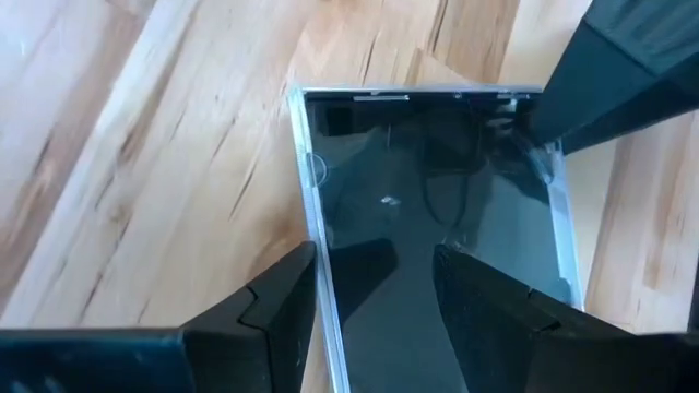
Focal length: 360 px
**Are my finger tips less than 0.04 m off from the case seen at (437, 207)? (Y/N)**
N

